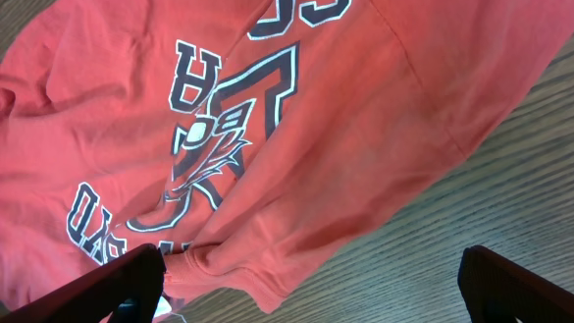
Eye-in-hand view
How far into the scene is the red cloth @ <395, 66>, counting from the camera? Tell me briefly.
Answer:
The depth is 186 millimetres.
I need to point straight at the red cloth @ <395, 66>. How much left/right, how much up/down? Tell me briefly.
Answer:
Adjust 49 millimetres right and 36 millimetres up.
